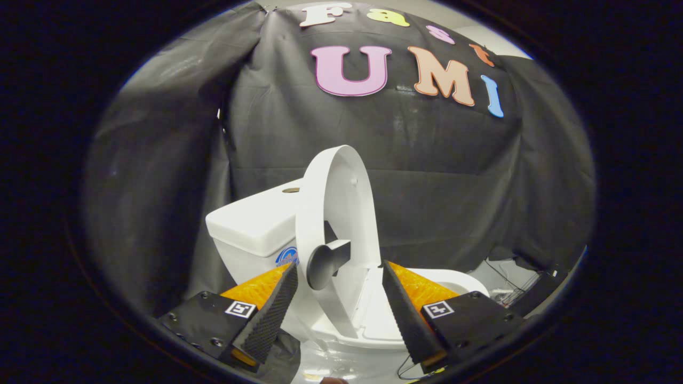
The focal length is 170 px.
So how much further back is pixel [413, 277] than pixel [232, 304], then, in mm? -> About 49mm.
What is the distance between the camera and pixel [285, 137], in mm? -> Close to 581mm.
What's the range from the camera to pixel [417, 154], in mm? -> Its depth is about 636mm.
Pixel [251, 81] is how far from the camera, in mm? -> 479mm.
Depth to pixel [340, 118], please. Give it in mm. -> Its depth is about 579mm.
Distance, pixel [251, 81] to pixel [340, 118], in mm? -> Close to 441mm.
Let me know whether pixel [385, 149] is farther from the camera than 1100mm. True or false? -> false
